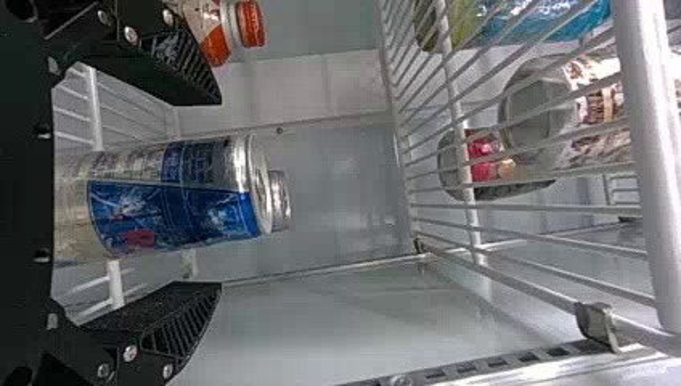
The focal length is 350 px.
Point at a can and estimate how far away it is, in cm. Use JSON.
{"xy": [161, 197], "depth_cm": 14.9}
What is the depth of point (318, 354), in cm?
19.3
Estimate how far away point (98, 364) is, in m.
0.091
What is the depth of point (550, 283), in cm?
25.8
